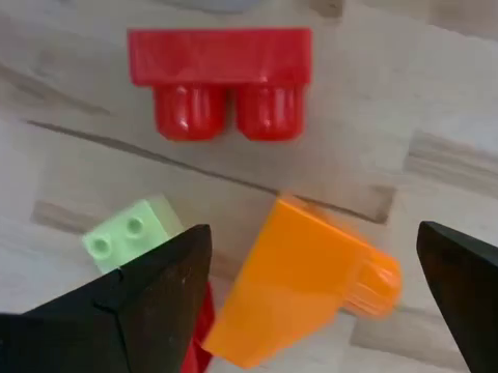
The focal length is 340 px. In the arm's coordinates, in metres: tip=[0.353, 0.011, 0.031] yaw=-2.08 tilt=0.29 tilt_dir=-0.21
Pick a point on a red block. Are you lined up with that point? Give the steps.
Red block: at (220, 78)
Going straight down, the gripper lands at: (324, 236)
Error right in the image ≈ -0.036 m
Error up in the image ≈ 0.054 m
Image right, in the arm's axes = (cos(yaw), sin(yaw)) = (cos(-2.08), sin(-2.08)) = (-0.487, -0.873)
Image up, in the arm's axes = (-sin(yaw), cos(yaw)) = (0.873, -0.487)
Move = error right × image right + error up × image up = -0.036 × (-0.487, -0.873) + 0.054 × (0.873, -0.487) = (0.065, 0.005) m
New position = tip + move = (0.353, 0.011) + (0.065, 0.005) = (0.418, 0.016) m
Distance to move = √(0.065² + 0.005²) = 0.065 m
Lined up (within 0.02 m)? 0.065 ≥ 0.02, so no
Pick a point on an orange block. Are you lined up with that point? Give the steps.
Orange block: at (302, 275)
Going straight down, the gripper lands at: (324, 236)
Error right in the image ≈ -0.008 m
Error up in the image ≈ -0.014 m
Image right, in the arm's axes = (cos(yaw), sin(yaw)) = (cos(-2.08), sin(-2.08)) = (-0.487, -0.873)
Image up, in the arm's axes = (-sin(yaw), cos(yaw)) = (0.873, -0.487)
Move = error right × image right + error up × image up = -0.008 × (-0.487, -0.873) + (-0.014) × (0.873, -0.487) = (-0.008, 0.014) m
New position = tip + move = (0.353, 0.011) + (-0.008, 0.014) = (0.345, 0.025) m
Distance to move = √((-0.008)² + 0.014²) = 0.016 m
Lined up (within 0.02 m)? 0.016 < 0.02, so yes
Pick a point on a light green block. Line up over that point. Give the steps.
Light green block: at (133, 236)
Going straight down, the gripper lands at: (324, 236)
Error right in the image ≈ -0.074 m
Error up in the image ≈ -0.003 m
Image right, in the arm's axes = (cos(yaw), sin(yaw)) = (cos(-2.08), sin(-2.08)) = (-0.487, -0.873)
Image up, in the arm's axes = (-sin(yaw), cos(yaw)) = (0.873, -0.487)
Move = error right × image right + error up × image up = -0.074 × (-0.487, -0.873) + (-0.003) × (0.873, -0.487) = (0.033, 0.066) m
New position = tip + move = (0.353, 0.011) + (0.033, 0.066) = (0.386, 0.077) m
Distance to move = √(0.033² + 0.066²) = 0.074 m
Lined up to begin with (within 0.02 m)? 0.074 ≥ 0.02, so no
